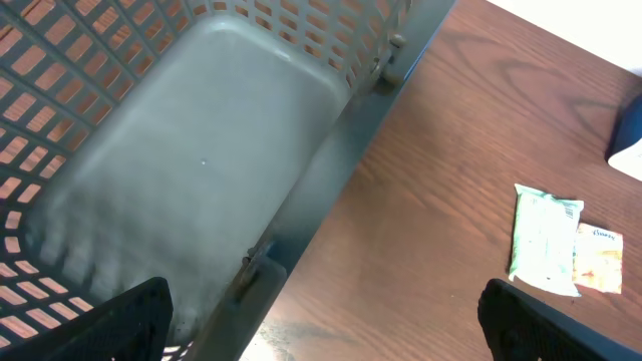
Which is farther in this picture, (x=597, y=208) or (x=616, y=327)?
(x=597, y=208)

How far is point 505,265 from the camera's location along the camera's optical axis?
409 millimetres

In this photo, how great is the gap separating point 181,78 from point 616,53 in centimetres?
63.3

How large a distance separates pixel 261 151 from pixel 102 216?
0.654ft

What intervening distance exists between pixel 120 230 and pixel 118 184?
56 mm

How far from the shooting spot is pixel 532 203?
43.0cm

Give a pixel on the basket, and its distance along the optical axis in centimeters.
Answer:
(201, 150), 40.7 centimeters

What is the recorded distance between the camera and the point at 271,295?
123 mm

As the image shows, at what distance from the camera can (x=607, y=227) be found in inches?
17.00

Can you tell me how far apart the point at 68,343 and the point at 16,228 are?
16.49 inches

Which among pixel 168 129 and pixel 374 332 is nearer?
pixel 374 332

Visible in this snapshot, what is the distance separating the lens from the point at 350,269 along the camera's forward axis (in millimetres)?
393

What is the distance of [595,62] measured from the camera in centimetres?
49.7

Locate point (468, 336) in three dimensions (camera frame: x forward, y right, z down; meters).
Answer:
(0.385, 0.174, 0.185)

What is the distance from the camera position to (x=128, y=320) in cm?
7.9

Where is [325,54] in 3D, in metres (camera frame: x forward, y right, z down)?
(0.415, 0.003, -0.162)

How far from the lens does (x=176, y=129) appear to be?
411 millimetres
